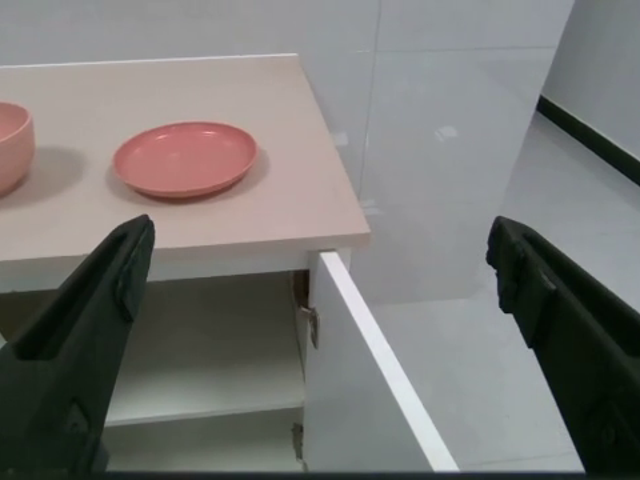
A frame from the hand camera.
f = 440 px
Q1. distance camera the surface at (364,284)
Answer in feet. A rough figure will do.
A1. It's roughly 4 feet from the lens.

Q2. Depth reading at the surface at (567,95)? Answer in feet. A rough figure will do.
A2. About 7 feet.

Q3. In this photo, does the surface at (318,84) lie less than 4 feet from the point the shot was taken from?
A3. Yes.

